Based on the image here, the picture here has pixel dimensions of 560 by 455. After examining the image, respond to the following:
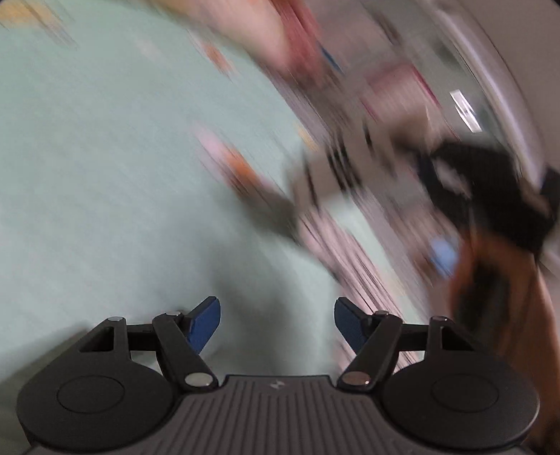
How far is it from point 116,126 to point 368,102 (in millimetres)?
2336

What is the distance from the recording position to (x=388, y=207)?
2.351 m

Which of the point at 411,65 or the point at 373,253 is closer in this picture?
the point at 373,253

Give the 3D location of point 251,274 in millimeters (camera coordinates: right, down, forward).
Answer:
(-27, 44, 250)

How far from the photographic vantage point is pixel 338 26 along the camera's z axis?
6.194 feet

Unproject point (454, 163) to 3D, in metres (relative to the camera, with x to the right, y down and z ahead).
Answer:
(0.136, -0.051, 0.172)

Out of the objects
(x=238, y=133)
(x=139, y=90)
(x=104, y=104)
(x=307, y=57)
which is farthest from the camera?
(x=307, y=57)

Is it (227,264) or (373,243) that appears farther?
(373,243)

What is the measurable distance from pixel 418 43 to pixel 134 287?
8.775ft

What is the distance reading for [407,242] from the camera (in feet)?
7.706

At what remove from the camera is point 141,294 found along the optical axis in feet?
0.474

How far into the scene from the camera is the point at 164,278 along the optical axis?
0.546 ft

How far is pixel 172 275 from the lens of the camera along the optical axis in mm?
174

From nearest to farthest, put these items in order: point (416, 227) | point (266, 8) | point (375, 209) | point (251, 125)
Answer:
point (251, 125), point (266, 8), point (375, 209), point (416, 227)

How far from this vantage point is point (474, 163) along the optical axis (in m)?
0.153

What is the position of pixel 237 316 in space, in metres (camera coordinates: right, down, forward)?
(-0.034, 0.071, 0.206)

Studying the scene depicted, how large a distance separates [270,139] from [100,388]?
517mm

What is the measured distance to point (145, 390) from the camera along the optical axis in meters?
0.049

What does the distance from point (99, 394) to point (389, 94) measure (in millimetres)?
2509

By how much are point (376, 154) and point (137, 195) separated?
22.5 centimetres

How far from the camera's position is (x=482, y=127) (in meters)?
1.810

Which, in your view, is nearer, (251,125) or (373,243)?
(251,125)

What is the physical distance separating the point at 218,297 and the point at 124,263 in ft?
0.263
